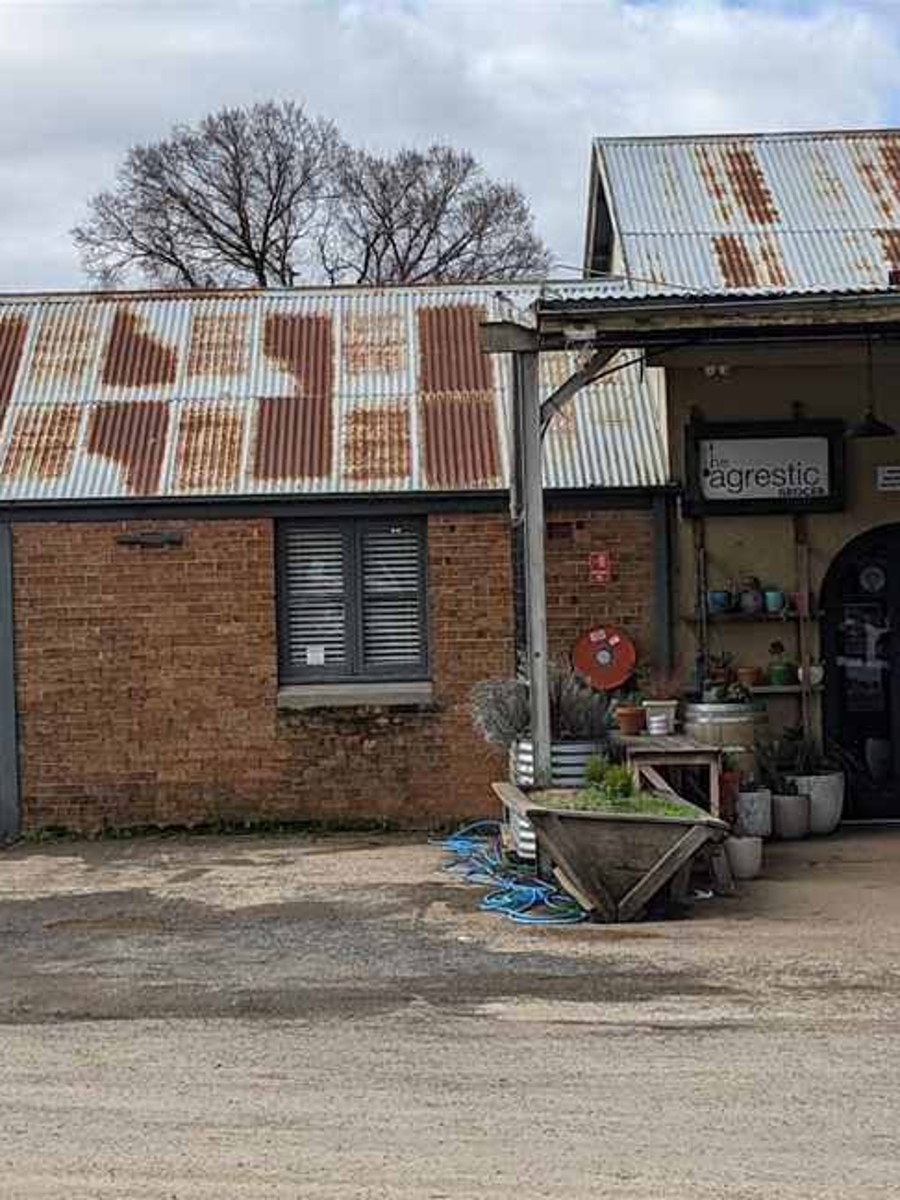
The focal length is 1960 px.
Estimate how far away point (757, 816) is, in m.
14.586
